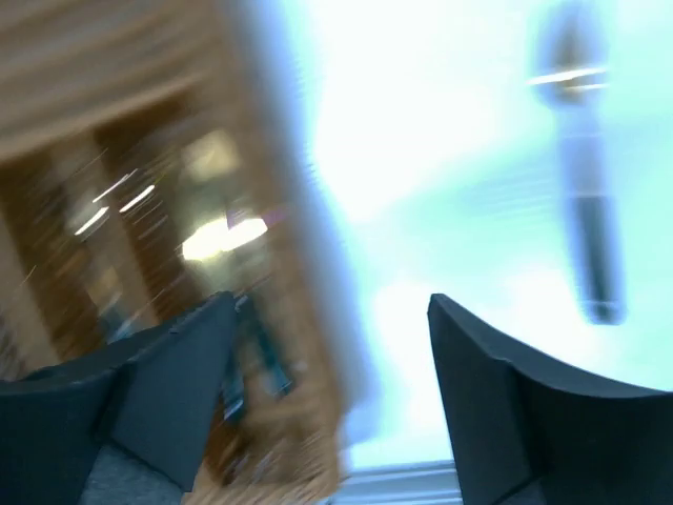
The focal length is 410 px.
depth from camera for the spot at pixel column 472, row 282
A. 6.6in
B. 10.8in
B. 10.8in
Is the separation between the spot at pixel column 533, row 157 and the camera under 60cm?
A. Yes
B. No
A. Yes
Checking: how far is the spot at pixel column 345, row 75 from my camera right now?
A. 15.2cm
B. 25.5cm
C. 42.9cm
B. 25.5cm
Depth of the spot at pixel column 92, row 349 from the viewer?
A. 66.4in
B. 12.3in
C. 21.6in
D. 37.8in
B. 12.3in
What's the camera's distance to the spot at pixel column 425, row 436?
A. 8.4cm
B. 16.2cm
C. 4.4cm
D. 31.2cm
D. 31.2cm
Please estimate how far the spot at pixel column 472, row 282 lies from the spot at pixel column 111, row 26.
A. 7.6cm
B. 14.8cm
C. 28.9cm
C. 28.9cm
